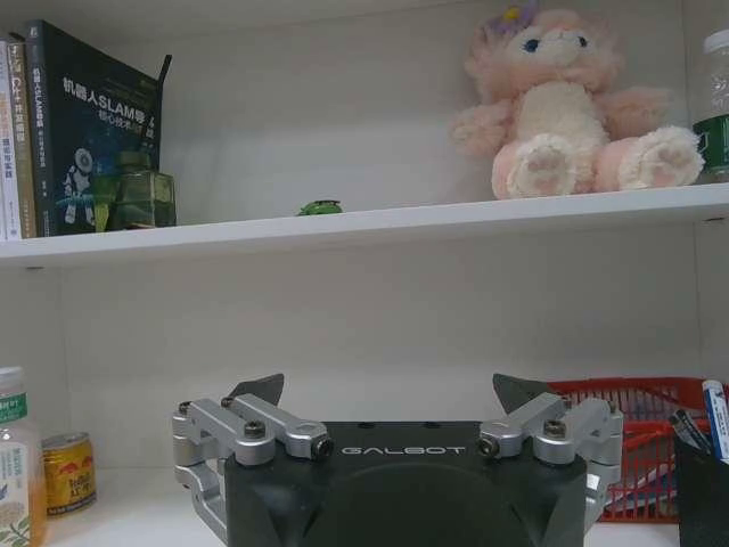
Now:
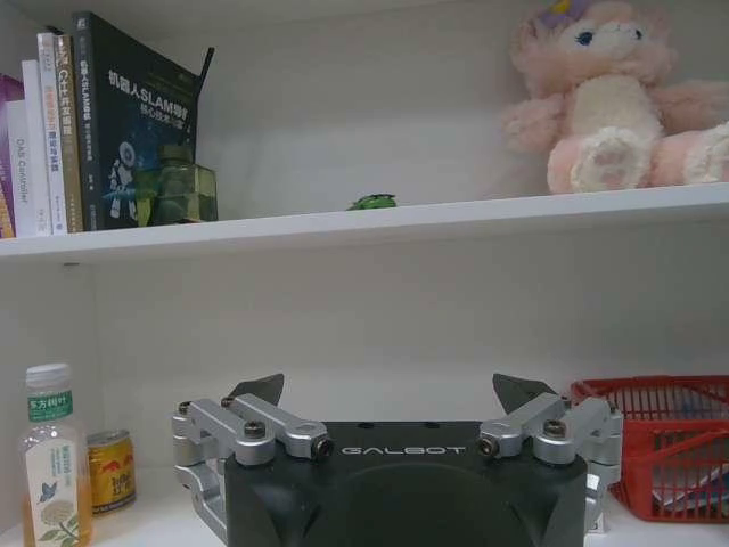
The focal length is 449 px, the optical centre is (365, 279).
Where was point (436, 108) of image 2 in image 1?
[395, 114]
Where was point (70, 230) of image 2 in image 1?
[24, 236]
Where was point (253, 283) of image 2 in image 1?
[216, 286]
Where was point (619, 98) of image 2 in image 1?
[562, 104]
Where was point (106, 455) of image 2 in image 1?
[65, 457]
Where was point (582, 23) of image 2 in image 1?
[529, 30]
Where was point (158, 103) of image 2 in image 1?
[118, 109]
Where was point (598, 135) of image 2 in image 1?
[532, 142]
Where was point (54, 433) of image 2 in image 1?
[6, 436]
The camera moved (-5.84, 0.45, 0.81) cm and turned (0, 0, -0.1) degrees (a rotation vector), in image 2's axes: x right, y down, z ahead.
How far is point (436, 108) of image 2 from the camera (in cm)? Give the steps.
Same point in image 1: (395, 114)
Lens distortion: small
Corrected for the turn = (395, 114) rotated by (0, 0, 0.1) degrees = (395, 114)
Parallax in x = 395 - 436 = -41 px
Pixels from centre = 395 - 365 = 30 px
Depth = (focal length × move right - pixels from centre × move ahead) / parallax = (449 × (-5.84) - 30 × 0.81) / (-41) = (-2622.16 - 24.3) / (-41) = -2646.46 / (-41) = 64.5 cm
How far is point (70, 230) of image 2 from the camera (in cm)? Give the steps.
Same point in image 1: (24, 236)
Lens distortion: small
Corrected for the turn = (24, 236) rotated by (0, 0, 0.1) degrees = (24, 235)
Parallax in x = 24 - 70 = -46 px
Pixels from centre = 24 - 365 = -341 px
Depth = (focal length × move right - pixels from centre × move ahead) / parallax = (449 × (-5.84) - (-341) × 0.81) / (-46) = (-2622.16 - (-276.21)) / (-46) = -2345.95 / (-46) = 51.0 cm
